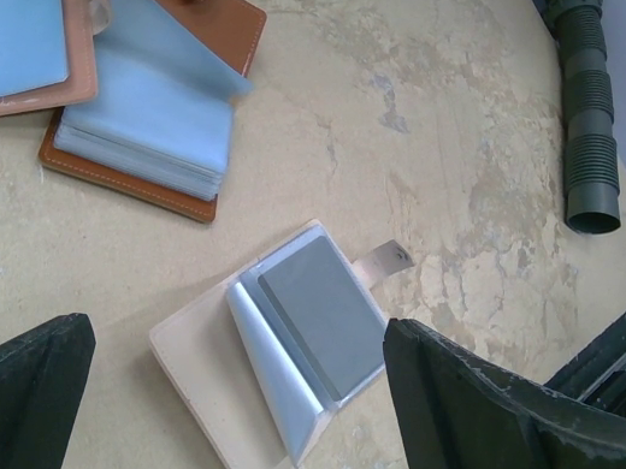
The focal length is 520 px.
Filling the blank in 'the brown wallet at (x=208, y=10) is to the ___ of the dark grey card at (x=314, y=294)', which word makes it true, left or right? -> Left
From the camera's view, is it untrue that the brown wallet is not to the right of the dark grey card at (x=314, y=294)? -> No
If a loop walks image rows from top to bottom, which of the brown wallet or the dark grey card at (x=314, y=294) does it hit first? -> The brown wallet
